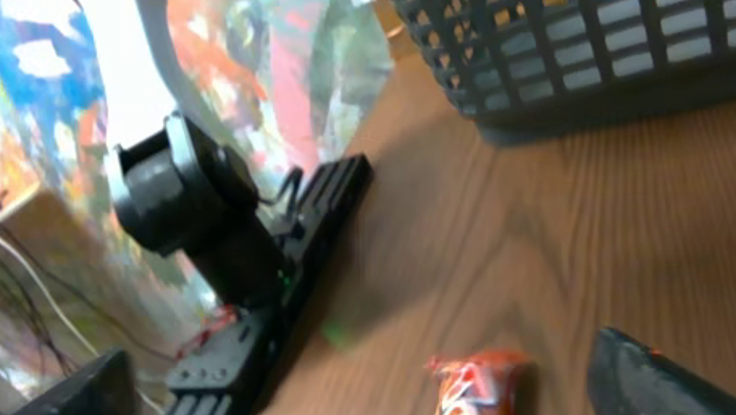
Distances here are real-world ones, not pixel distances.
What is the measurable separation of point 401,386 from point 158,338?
162.2 cm

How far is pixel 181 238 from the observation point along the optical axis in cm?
35.7

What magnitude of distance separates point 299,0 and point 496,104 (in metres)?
0.560

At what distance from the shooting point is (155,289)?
1.586 m

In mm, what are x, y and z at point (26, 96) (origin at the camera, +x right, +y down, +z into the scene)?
(-836, -273, 1238)

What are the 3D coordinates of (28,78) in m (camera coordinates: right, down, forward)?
(-0.808, -0.307, 1.201)

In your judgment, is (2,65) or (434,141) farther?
(2,65)

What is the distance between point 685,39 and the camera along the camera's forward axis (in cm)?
36.4

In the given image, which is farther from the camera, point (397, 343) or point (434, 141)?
point (434, 141)

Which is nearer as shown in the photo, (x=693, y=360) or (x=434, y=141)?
(x=693, y=360)

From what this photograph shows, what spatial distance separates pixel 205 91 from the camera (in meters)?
1.064

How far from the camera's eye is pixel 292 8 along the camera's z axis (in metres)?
0.901

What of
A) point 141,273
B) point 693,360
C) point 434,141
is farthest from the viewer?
point 141,273

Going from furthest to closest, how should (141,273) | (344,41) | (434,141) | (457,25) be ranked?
1. (141,273)
2. (344,41)
3. (434,141)
4. (457,25)

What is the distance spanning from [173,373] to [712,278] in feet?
1.152

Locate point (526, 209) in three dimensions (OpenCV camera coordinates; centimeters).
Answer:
(12.0, 0.1, 40.0)

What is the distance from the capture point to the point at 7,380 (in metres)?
1.351

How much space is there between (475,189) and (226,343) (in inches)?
9.34

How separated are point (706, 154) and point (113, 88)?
0.428m

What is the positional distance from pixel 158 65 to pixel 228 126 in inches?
28.77

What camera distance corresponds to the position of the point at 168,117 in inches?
14.34

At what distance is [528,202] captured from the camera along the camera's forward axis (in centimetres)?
40.4

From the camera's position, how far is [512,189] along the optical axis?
42.8 centimetres
